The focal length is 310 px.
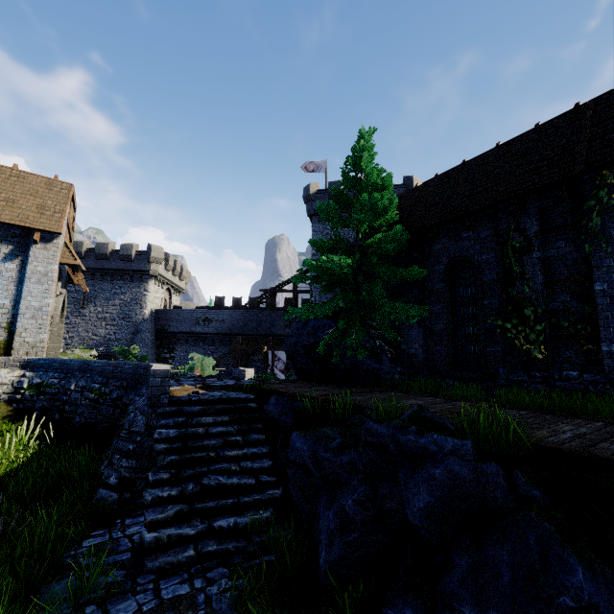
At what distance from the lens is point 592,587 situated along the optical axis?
211 cm

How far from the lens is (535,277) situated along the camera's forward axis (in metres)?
8.73

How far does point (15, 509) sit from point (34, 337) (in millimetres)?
9813

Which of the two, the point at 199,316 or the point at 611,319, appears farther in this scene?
the point at 199,316

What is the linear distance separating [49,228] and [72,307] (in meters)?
23.9

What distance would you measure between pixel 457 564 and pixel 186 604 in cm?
325

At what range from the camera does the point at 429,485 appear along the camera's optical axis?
11.1ft

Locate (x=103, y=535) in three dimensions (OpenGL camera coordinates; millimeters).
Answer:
(-3367, -3779, -5070)

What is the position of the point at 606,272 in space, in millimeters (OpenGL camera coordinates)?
(7332, 833, -7508)

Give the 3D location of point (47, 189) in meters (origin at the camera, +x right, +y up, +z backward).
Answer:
(-12.19, 5.52, -14.42)

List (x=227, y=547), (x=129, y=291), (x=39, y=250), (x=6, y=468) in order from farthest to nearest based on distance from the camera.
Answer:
(x=129, y=291) → (x=39, y=250) → (x=6, y=468) → (x=227, y=547)

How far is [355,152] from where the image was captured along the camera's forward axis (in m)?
11.7

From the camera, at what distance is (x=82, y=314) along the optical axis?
32.4 m

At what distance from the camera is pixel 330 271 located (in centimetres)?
1018

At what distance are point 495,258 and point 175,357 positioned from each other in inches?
1285

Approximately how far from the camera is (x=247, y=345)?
108ft

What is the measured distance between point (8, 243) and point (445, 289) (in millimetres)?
17561

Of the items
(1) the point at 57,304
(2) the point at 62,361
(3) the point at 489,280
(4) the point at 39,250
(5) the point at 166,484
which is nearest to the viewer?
(5) the point at 166,484

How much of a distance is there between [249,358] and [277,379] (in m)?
19.5

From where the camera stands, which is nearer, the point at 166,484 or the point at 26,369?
the point at 166,484

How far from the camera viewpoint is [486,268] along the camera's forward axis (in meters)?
10.1

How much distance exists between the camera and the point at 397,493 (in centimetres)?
381

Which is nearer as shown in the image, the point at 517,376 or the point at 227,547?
the point at 227,547
